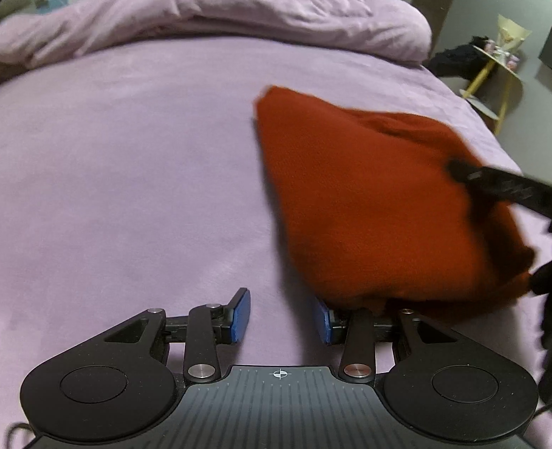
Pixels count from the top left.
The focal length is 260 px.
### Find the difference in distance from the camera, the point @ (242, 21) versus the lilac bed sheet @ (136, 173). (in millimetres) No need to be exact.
It's 306mm deeper.

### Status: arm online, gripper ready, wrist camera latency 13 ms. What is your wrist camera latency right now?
13 ms

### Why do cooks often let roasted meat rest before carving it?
Resting helps the meat keep more of its juices when it is cut.

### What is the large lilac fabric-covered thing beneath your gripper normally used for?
It looks like a bed, which is normally used for sleeping or resting.

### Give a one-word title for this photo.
Bedding

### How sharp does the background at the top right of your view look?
Blurry and out of focus

